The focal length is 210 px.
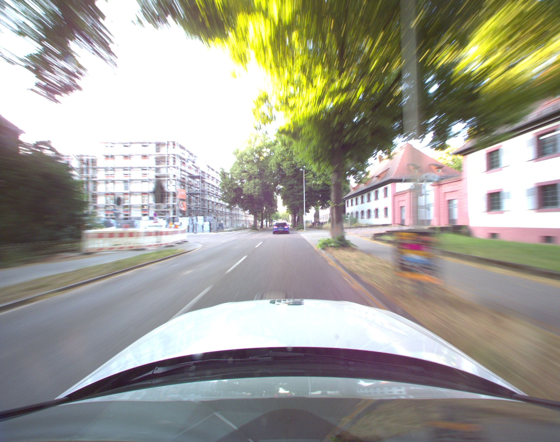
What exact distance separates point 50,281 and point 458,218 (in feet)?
82.3

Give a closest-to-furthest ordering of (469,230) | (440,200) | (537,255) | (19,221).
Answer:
1. (537,255)
2. (19,221)
3. (469,230)
4. (440,200)

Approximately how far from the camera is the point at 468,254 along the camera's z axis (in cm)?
690

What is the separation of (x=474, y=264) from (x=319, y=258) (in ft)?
15.4

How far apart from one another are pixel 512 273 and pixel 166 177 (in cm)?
4158

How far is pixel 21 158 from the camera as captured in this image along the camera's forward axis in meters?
8.16

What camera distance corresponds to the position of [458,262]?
21.9ft

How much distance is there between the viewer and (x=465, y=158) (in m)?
17.4

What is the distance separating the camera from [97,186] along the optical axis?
34596 millimetres

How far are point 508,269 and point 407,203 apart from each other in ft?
74.4

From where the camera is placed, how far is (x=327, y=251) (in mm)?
9199

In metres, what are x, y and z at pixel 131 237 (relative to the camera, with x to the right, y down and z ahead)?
(-8.03, 0.89, 11.03)

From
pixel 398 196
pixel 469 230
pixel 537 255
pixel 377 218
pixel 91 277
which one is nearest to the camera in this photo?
pixel 91 277

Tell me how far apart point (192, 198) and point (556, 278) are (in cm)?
4496

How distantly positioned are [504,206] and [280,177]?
95.1ft

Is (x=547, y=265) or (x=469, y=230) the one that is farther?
(x=469, y=230)

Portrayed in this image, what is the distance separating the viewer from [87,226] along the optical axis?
18.0 m

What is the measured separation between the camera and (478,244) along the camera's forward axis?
9.80 metres

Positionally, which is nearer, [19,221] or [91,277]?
[91,277]

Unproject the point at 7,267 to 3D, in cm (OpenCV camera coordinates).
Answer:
(-935, 159, 708)

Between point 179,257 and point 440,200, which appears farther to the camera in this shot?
point 440,200

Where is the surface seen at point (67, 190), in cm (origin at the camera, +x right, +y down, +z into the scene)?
(-970, -132, 938)

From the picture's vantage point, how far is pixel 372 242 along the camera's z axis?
12388 mm
